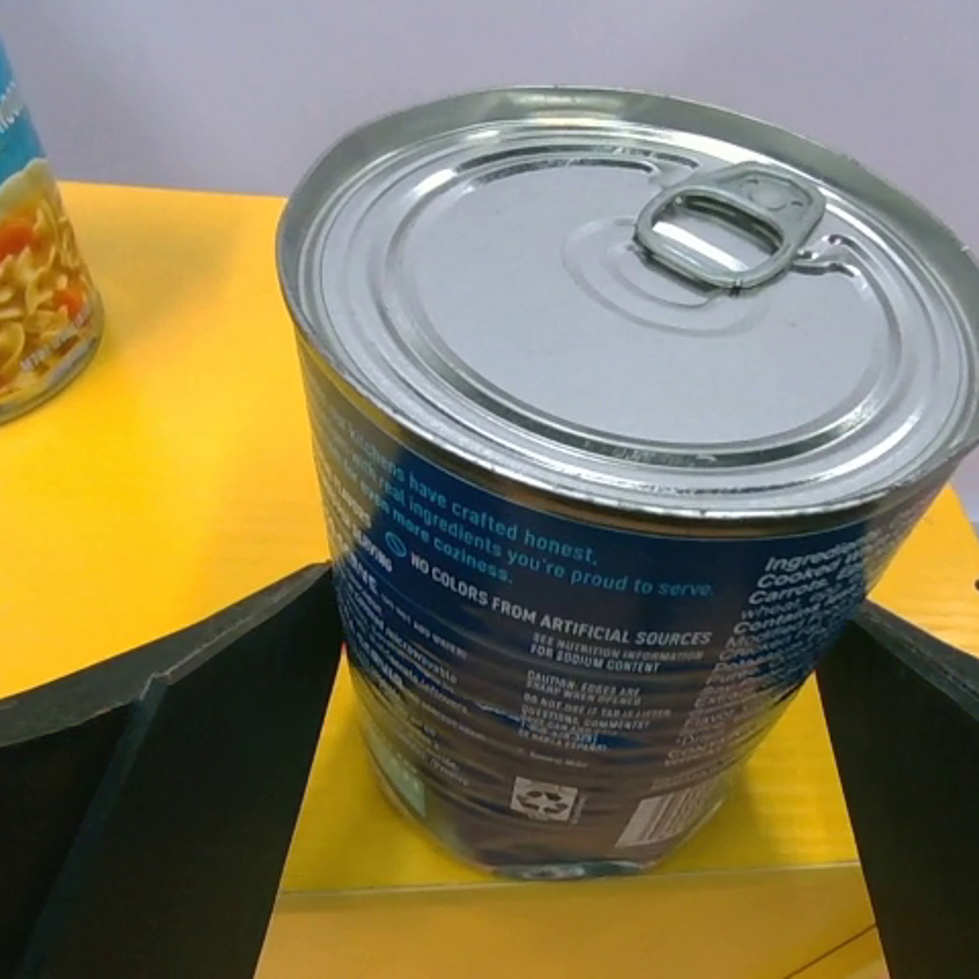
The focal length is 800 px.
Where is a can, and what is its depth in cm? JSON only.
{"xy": [647, 368], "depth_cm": 8.2}
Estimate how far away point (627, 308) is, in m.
0.088
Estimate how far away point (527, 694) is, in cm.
9.5
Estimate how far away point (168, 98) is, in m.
0.411
